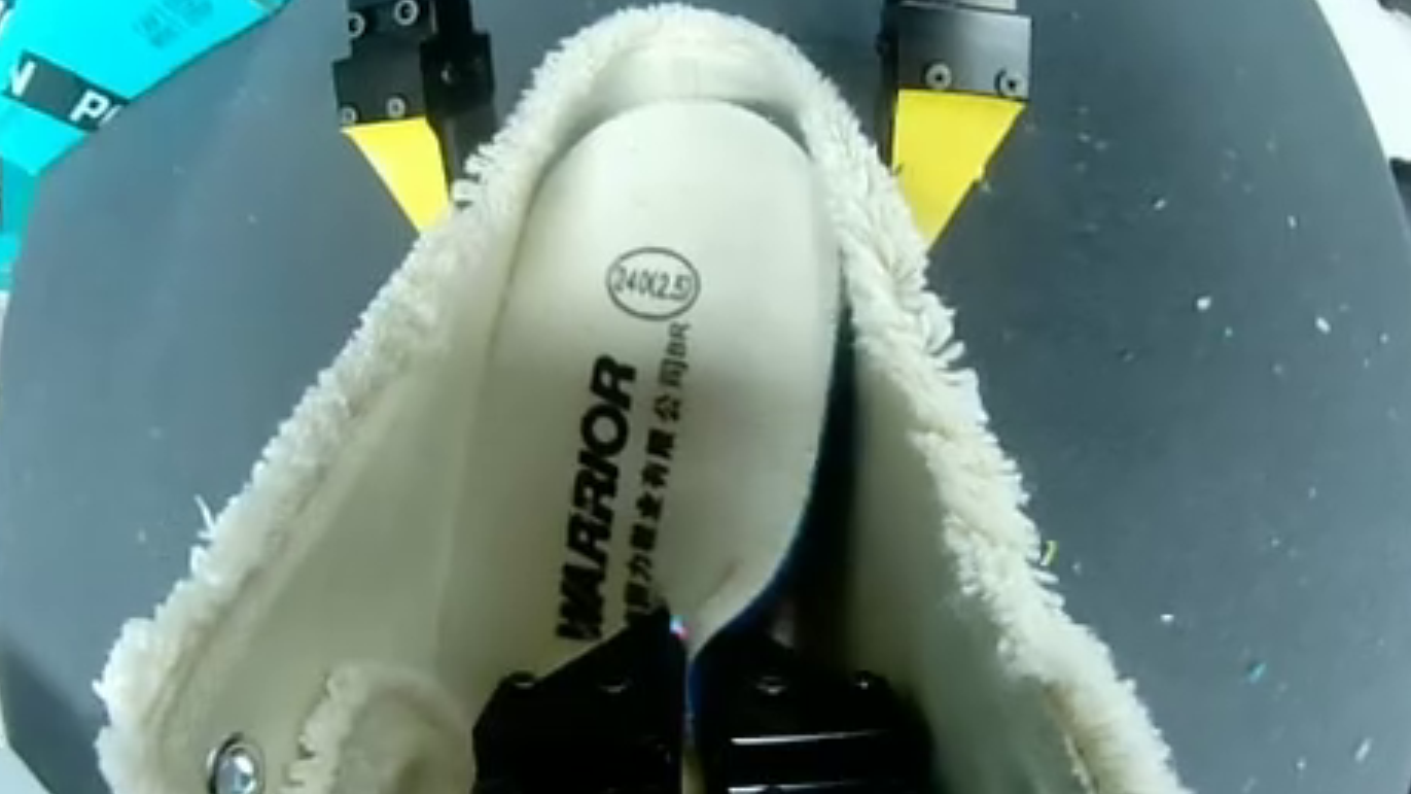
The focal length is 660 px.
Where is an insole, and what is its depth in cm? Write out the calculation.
Pixel: (653, 400)
Endpoints: (482, 379), (815, 446)
Span in pixels = √((815 - 482)² + (446 - 379)²) = 340 px
Actual span ≈ 5.2 cm
Depth = focal length × actual span / span in pixels = 660 × 5.2 / 340 = 10.1 cm
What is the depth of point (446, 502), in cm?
9.3
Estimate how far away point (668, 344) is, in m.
0.10
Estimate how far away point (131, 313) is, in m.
0.19
